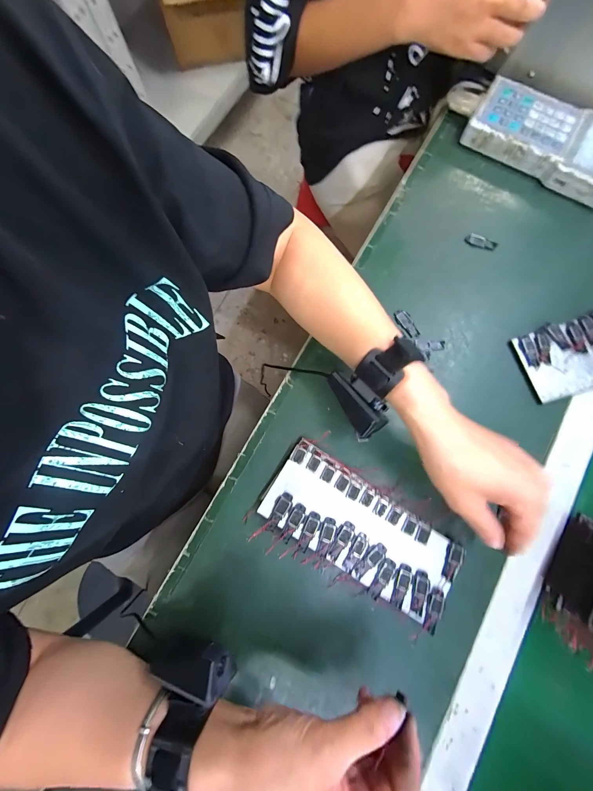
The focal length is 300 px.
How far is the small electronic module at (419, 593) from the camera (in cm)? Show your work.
Opposite edges: (422, 571), (418, 615)
Actual size ≈ 4.4 cm
Size in the image = √((422 − 418)² + (615 − 571)²) = 44 px
Distance from the camera = focal length × actual size / size in the image = 300 × 4.4 / 44 = 30.0 cm
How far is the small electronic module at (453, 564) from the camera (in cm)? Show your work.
Opposite edges: (458, 543), (448, 581)
Actual size ≈ 3.9 cm
Size in the image = √((458 − 448)² + (581 − 543)²) = 39 px
Distance from the camera = focal length × actual size / size in the image = 300 × 3.9 / 39 = 30.0 cm
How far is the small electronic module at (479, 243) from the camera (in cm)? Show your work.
Opposite edges: (465, 237), (496, 248)
Actual size ≈ 4.3 cm
Size in the image = √((496 − 465)² + (248 − 237)²) = 33 px
Distance from the camera = focal length × actual size / size in the image = 300 × 4.3 / 33 = 39.1 cm
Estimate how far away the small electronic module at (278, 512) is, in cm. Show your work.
Opposite edges: (287, 493), (272, 528)
Actual size ≈ 4.0 cm
Size in the image = √((287 − 272)² + (528 − 493)²) = 38 px
Distance from the camera = focal length × actual size / size in the image = 300 × 4.0 / 38 = 31.6 cm
